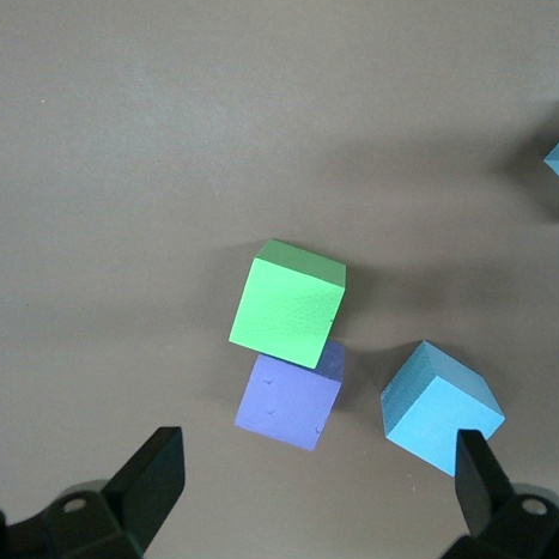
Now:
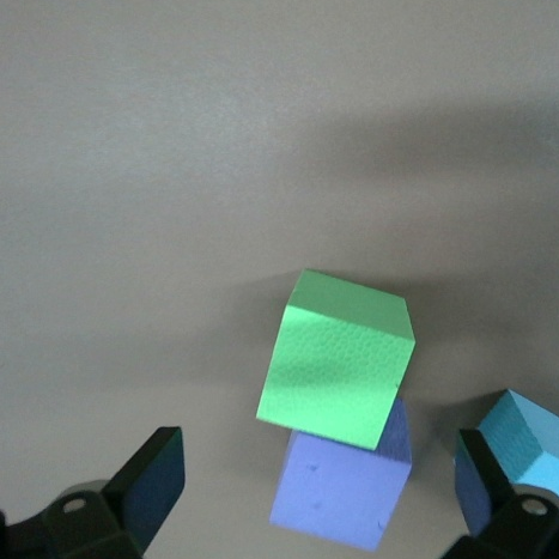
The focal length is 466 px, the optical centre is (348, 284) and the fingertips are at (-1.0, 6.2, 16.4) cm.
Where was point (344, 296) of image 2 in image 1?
[298, 256]
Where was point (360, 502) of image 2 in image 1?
[303, 410]
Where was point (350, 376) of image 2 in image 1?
[297, 312]
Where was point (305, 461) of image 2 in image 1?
[263, 377]
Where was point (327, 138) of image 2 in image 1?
[292, 141]
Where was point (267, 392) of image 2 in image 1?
[237, 321]
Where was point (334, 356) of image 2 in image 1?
[286, 297]
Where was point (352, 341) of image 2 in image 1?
[300, 286]
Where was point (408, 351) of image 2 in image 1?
[339, 295]
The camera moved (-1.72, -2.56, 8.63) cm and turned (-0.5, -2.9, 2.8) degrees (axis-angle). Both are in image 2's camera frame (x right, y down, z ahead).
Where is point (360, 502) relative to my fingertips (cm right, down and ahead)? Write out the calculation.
Match in image 1: (303, 410)
Lens distortion: small
Without the rotation = (303, 410) rotated by (0.5, 2.9, -2.8) degrees = (333, 407)
Parallax in y = 407 − 502 = -95 px
Pixels from centre = 407 − 284 = 123 px
Depth = (focal length × move down − pixels from centre × move ahead) / parallax = (466 × (-2.56) − 123 × 8.63) / (-95) = (-1192.96 − 1061.49) / (-95) = -2254.45 / (-95) = 23.7 cm
Right of the camera = (x − centre x) × depth / focal length = (360 − 348) × 23.7 / 466 = 0.6 cm
Down from the camera = (y − centre y) × depth / focal length = (502 − 284) × 23.7 / 466 = 11.1 cm
Offset = (right, down, depth) − fingertips = (0.6, 11.1, 23.7) − (-1.0, 6.2, 16.4) = (1.6, 4.9, 7.3) cm
Would closing now pinch that exact spot? no
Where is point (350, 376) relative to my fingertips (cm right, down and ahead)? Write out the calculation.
Match in image 1: (297, 312)
Lens distortion: small
Without the rotation = (297, 312) rotated by (0.5, 2.9, -2.8) degrees = (322, 310)
Parallax in y = 310 − 376 = -66 px
Pixels from centre = 310 − 284 = 26 px
Depth = (focal length × move down − pixels from centre × move ahead) / parallax = (466 × (-2.56) − 26 × 8.63) / (-66) = (-1192.96 − 224.38) / (-66) = -1417.34 / (-66) = 21.5 cm
Right of the camera = (x − centre x) × depth / focal length = (350 − 348) × 21.5 / 466 = 0.1 cm
Down from the camera = (y − centre y) × depth / focal length = (376 − 284) × 21.5 / 466 = 4.2 cm
Offset = (right, down, depth) − fingertips = (0.1, 4.2, 21.5) − (-1.0, 6.2, 16.4) = (1.1, -2.0, 5.1) cm
Would closing now pinch that exact spot? no
